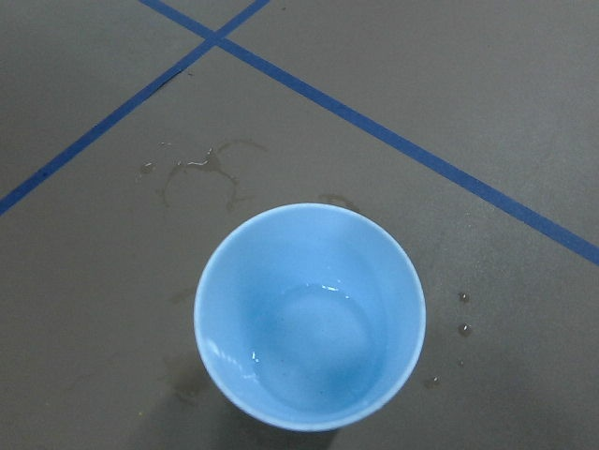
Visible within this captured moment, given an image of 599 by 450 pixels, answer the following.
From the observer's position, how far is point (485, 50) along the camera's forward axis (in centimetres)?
30.5

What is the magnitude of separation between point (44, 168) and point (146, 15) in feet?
0.490

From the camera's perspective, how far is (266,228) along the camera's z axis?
0.556ft

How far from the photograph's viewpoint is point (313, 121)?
285mm

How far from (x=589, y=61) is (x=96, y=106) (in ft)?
1.122

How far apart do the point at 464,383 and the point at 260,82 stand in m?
0.227

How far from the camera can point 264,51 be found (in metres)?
0.317

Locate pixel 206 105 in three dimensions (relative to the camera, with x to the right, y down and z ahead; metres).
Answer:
(-0.064, -0.081, 0.296)

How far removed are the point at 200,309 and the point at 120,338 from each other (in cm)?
10.3

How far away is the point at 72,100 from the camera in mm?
305

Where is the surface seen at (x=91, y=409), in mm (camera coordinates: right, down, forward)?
(-102, 91, 211)

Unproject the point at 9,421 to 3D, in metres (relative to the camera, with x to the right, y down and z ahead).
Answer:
(-0.142, 0.097, 0.211)

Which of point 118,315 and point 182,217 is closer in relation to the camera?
point 118,315

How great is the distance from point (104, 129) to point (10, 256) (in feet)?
0.323

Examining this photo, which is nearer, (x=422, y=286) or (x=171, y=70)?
(x=422, y=286)

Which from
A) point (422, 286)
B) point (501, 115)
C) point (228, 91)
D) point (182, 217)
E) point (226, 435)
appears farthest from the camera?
point (228, 91)

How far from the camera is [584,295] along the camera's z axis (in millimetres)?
224

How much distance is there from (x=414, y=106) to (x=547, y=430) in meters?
0.198

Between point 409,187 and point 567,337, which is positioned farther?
point 409,187

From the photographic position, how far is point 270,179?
26.6 cm

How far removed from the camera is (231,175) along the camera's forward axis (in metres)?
0.269

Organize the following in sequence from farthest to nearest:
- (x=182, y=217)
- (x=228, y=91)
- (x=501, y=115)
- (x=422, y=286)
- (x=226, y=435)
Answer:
(x=228, y=91) > (x=501, y=115) > (x=182, y=217) > (x=422, y=286) > (x=226, y=435)

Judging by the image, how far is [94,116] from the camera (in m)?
0.297
